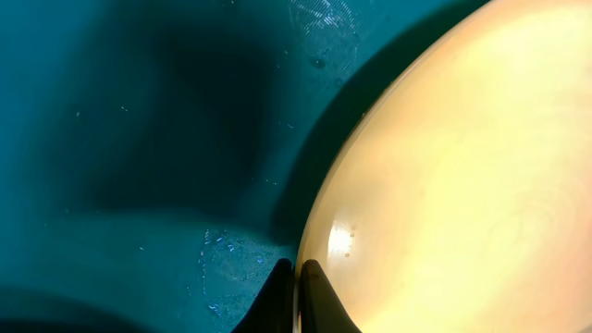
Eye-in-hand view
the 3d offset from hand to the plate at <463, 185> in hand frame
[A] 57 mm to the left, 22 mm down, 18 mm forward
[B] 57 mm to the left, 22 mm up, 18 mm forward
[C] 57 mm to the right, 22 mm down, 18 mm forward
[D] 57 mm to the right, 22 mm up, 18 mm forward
D
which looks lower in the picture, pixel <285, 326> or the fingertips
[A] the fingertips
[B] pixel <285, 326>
B
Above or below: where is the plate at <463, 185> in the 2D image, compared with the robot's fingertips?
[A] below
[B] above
B
